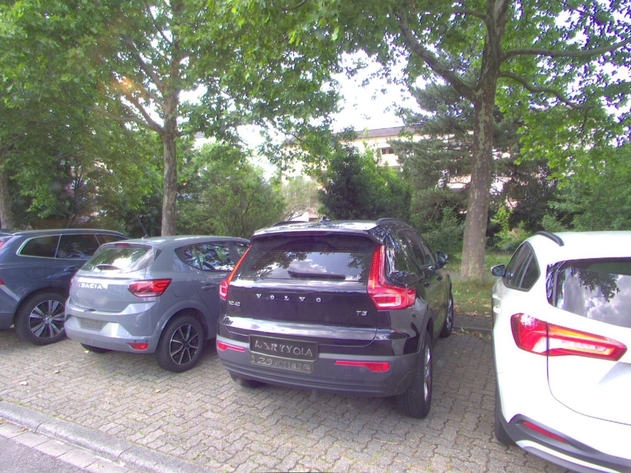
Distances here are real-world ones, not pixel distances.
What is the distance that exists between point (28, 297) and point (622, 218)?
17962 mm

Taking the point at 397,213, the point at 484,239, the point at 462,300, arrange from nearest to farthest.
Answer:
the point at 462,300
the point at 484,239
the point at 397,213

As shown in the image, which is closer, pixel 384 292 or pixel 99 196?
pixel 384 292

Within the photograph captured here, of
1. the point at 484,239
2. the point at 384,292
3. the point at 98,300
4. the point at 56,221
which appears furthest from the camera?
the point at 56,221

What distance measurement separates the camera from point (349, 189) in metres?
15.1

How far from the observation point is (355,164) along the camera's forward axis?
51.7 feet

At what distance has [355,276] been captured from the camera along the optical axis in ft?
9.38

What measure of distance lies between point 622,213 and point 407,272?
647 inches

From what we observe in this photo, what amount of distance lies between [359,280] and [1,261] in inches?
198

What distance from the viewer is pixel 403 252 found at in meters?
3.31

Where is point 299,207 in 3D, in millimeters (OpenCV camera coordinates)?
(-1286, -2172, 30143)

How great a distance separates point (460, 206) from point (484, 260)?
18.9 metres

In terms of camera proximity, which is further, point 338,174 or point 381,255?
point 338,174

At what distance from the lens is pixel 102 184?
84.2 feet

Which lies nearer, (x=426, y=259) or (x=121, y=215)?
(x=426, y=259)

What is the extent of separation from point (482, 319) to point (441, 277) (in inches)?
107

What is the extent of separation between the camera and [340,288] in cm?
271

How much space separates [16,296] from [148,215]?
28459 millimetres

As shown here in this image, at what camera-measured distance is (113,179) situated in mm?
23589

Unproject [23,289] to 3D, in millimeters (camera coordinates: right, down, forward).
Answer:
(-4059, 701, 5161)

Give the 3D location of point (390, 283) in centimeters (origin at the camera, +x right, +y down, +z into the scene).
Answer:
(55, 34, 291)

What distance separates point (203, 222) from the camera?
1321 inches

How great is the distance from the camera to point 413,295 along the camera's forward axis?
2967 millimetres
